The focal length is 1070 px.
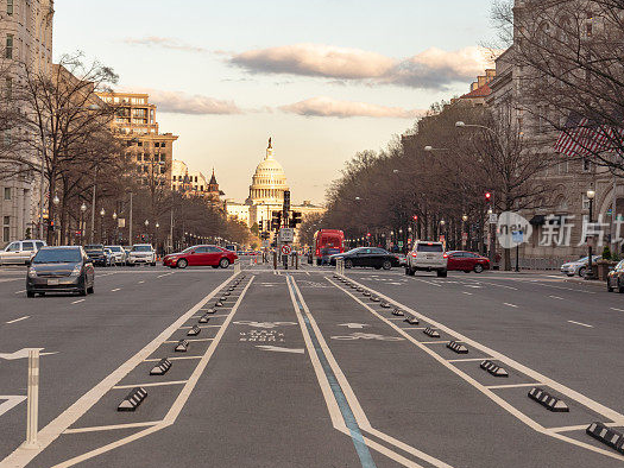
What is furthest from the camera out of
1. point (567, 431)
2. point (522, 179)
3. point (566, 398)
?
point (522, 179)

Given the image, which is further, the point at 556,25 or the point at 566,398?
the point at 556,25

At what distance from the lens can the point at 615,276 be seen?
4670cm

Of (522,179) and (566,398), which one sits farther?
(522,179)

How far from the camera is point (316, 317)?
25364mm

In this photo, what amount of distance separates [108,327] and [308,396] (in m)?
10.7

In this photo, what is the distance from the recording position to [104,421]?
35.3 feet

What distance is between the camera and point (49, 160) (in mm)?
70811

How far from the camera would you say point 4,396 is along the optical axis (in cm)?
1248

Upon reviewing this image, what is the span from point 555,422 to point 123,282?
37395 millimetres

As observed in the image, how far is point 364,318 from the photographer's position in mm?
25251

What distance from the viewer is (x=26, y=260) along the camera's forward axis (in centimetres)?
6571

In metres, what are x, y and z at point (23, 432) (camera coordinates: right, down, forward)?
(-2.74, 1.89, 10.08)

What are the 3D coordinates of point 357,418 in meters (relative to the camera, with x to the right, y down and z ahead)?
(0.46, 1.90, 11.00)

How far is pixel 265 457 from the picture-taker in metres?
8.97

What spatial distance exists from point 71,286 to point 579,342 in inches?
730

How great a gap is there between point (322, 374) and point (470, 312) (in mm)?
14749

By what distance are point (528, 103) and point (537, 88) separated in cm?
695

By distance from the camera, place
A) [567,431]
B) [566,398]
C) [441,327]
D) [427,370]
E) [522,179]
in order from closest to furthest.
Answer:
[567,431]
[566,398]
[427,370]
[441,327]
[522,179]

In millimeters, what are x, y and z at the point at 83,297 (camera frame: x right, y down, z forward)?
(-7256, 2023, 33775)

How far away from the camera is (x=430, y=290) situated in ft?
138

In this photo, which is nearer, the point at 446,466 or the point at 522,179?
the point at 446,466

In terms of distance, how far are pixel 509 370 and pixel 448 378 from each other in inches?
61.9
